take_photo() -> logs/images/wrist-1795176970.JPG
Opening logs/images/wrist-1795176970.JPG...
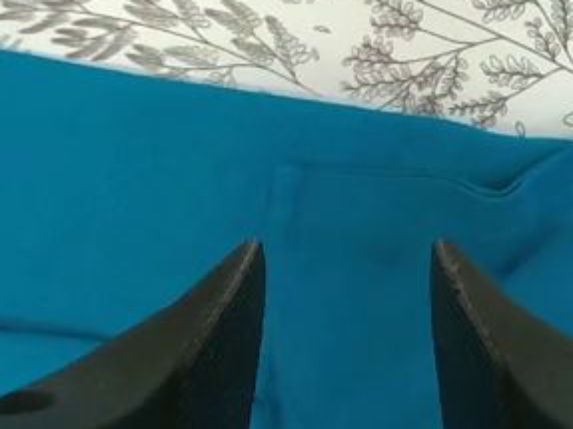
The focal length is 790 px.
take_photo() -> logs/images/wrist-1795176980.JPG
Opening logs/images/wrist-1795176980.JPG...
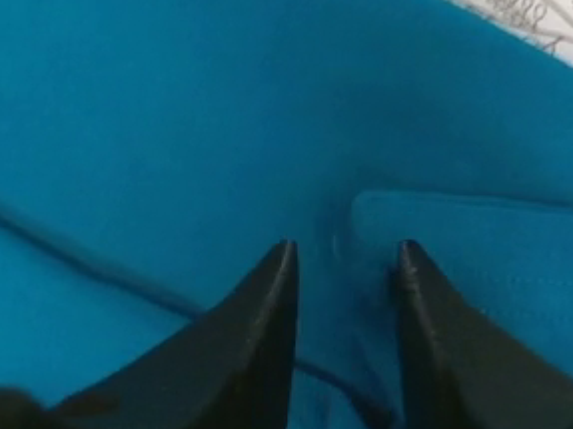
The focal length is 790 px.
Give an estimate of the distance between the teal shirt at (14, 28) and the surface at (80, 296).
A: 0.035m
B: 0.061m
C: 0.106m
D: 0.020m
B

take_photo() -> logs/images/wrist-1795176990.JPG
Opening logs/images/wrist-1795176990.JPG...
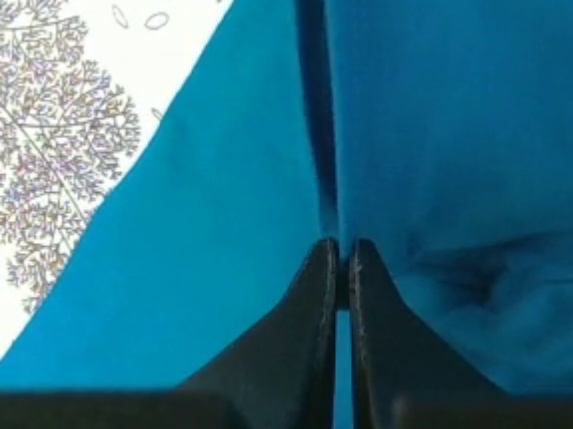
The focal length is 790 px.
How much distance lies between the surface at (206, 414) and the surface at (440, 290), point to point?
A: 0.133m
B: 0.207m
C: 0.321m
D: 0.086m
A

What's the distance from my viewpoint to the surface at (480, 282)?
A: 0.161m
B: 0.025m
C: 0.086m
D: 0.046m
A

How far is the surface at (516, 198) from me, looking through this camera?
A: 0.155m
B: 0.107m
A

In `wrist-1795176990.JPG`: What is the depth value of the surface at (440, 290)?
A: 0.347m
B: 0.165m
B

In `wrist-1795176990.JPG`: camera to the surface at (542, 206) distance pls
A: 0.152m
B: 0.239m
A

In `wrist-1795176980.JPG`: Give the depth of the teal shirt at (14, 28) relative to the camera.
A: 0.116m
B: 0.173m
B

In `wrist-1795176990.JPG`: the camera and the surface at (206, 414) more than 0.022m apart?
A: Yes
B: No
A

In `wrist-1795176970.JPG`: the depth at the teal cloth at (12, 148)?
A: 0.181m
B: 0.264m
B

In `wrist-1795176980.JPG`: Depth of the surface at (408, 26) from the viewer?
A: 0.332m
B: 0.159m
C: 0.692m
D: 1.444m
B

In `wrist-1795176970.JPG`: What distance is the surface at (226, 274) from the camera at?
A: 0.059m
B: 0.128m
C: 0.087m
B

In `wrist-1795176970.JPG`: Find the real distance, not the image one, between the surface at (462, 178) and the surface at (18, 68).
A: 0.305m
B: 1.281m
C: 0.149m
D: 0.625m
C

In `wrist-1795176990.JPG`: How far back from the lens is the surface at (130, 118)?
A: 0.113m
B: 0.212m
B

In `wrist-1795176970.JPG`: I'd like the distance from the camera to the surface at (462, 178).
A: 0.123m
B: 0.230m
B

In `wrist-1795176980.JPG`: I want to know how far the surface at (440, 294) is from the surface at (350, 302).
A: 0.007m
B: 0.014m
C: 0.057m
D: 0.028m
C

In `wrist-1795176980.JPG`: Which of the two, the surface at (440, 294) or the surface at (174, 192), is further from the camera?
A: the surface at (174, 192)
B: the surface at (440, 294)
A

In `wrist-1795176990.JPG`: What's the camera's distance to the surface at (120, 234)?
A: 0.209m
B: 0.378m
A

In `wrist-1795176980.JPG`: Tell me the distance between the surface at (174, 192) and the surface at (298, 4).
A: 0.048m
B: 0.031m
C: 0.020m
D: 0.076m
A

